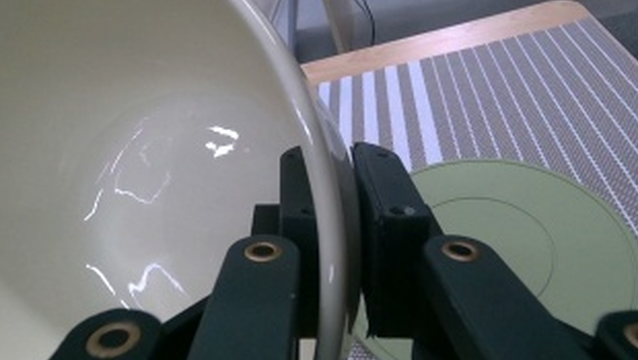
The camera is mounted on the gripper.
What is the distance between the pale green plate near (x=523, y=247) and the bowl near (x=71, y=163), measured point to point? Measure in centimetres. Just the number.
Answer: 23.2
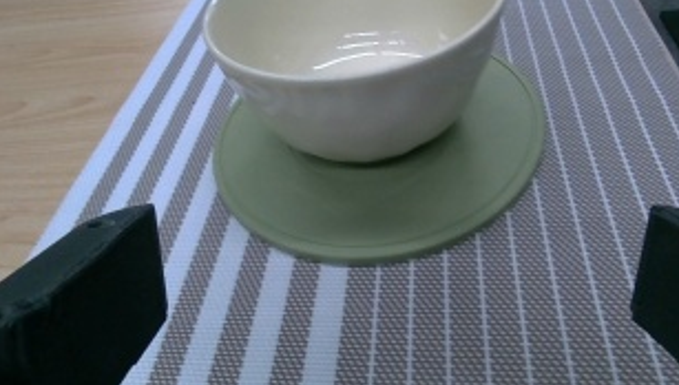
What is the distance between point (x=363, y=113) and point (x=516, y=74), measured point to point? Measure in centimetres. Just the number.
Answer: 11.5
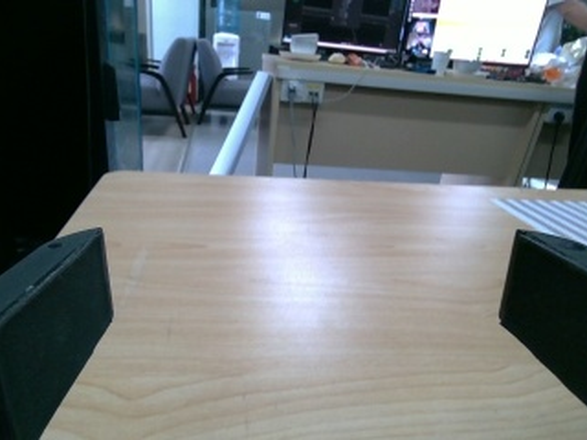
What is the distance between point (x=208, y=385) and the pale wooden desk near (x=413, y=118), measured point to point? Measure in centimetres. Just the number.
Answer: 161.1
